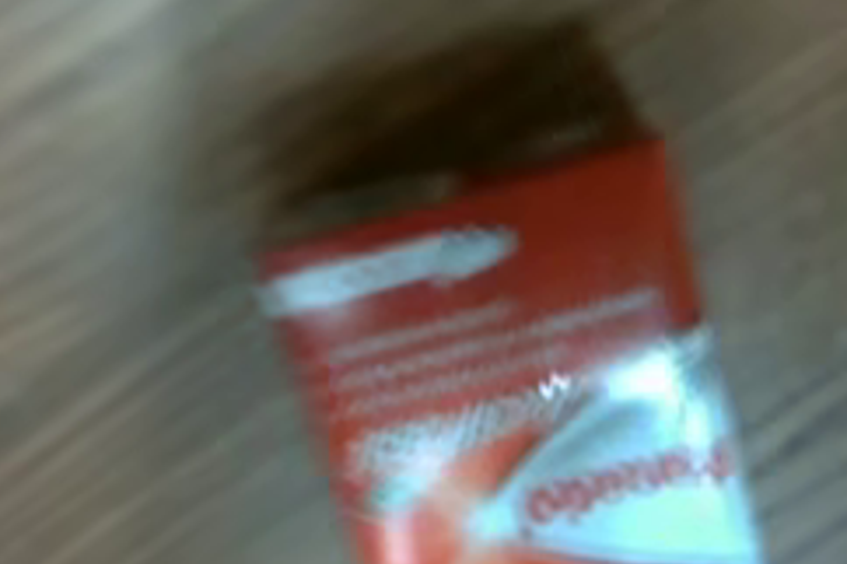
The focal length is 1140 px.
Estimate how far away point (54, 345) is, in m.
0.22
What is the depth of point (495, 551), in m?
0.20
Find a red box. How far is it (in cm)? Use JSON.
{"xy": [491, 320], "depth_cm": 18.9}
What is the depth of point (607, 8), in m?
0.21
